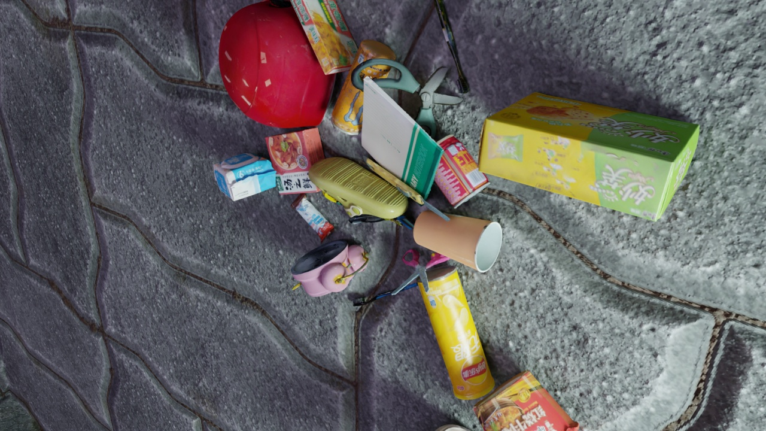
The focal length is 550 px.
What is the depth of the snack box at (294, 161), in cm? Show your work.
Opposite edges: (292, 131), (304, 193)
True span parallel to the image plane ≈ 11.7 cm
Apparent span = √((304 − 292)² + (193 − 131)²) = 63 px
Distance from the camera = focal length × true span / apparent span = 550 × 11.7 / 63 = 102.1 cm
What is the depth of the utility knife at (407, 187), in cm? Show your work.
Opposite edges: (365, 160), (449, 220)
True span parallel to the image plane ≈ 16.6 cm
Apparent span = √((449 − 365)² + (220 − 160)²) = 103 px
Distance from the camera = focal length × true span / apparent span = 550 × 16.6 / 103 = 88.6 cm
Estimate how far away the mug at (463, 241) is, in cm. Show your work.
Opposite edges: (413, 231), (501, 247)
True span parallel to the image plane ≈ 13.9 cm
Apparent span = √((501 − 413)² + (247 − 231)²) = 89 px
Distance from the camera = focal length × true span / apparent span = 550 × 13.9 / 89 = 85.9 cm
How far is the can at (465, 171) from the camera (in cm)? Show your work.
Opposite edges: (437, 141), (475, 195)
True span parallel to the image plane ≈ 9.8 cm
Apparent span = √((475 − 437)² + (195 − 141)²) = 66 px
Distance from the camera = focal length × true span / apparent span = 550 × 9.8 / 66 = 81.7 cm
